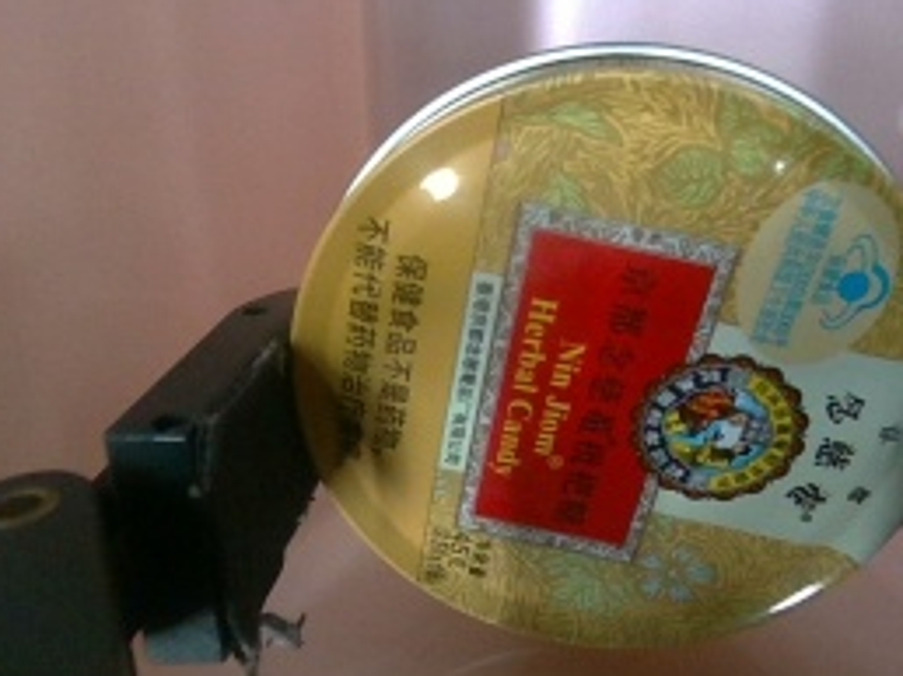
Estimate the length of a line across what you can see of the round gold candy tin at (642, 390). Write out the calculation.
Actual size: about 6.7 cm
Endpoints: (484, 75), (757, 620)
Size in the image = sqrt((757 - 484)^2 + (620 - 75)^2) = 610 px
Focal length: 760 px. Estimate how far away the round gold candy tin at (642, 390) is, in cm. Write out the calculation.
Distance = focal length * actual size / size in the image = 760 * 6.7 / 610 = 8.3 cm
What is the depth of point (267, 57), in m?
0.173
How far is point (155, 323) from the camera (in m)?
0.205
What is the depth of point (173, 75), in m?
0.178
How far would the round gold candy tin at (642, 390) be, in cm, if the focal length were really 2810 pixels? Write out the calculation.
Distance = focal length * actual size / size in the image = 2810 * 6.7 / 610 = 30.9 cm
